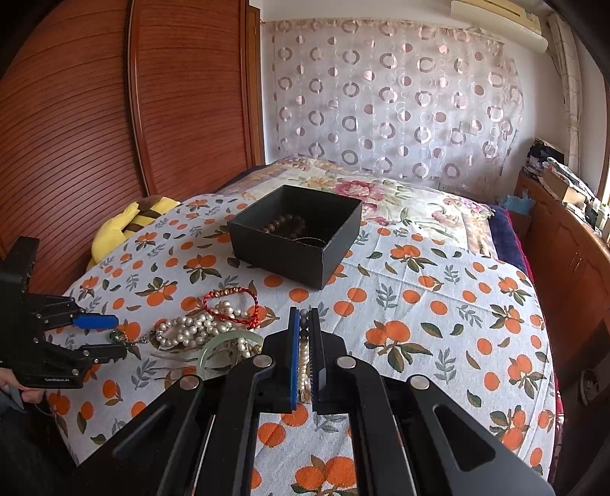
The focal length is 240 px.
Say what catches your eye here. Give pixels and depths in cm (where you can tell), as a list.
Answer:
- brown bead bracelet (284, 225)
- wooden wardrobe (114, 115)
- floral quilt (381, 198): 107.5 cm
- wooden cabinet (564, 244)

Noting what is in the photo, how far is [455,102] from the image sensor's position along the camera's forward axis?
128.2 centimetres

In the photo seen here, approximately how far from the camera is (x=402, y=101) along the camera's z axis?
149.9 cm

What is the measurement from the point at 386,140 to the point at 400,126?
185mm

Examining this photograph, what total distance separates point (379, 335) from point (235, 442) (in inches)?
7.36

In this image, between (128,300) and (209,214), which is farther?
(209,214)

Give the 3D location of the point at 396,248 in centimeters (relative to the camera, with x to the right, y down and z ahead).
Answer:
(12.9, -1.2, 31.0)

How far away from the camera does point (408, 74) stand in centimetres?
132.7

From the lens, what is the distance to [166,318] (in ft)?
0.732

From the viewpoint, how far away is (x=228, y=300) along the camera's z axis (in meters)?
0.246

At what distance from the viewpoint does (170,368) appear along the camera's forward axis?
176mm

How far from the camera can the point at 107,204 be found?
25.60 inches

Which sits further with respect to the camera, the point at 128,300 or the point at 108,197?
the point at 108,197

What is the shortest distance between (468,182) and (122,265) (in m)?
2.259

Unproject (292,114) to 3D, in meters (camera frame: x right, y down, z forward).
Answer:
(-0.112, -1.376, 1.959)

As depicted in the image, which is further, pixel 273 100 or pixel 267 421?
pixel 273 100

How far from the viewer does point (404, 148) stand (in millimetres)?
1741

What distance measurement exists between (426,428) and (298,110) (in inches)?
92.76
